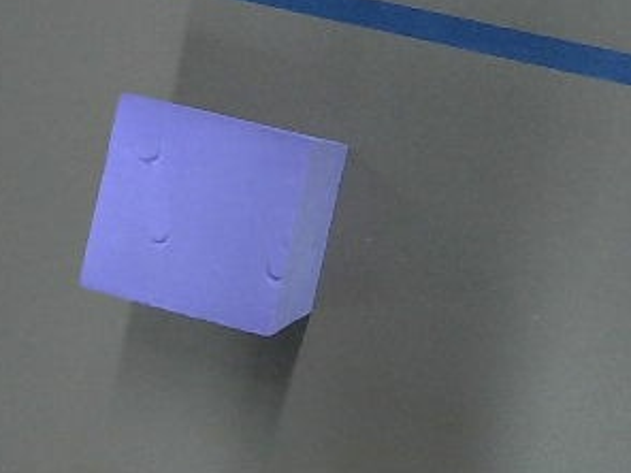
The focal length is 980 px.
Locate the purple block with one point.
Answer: (214,241)
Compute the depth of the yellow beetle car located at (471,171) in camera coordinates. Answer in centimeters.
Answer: I can't see the yellow beetle car here.
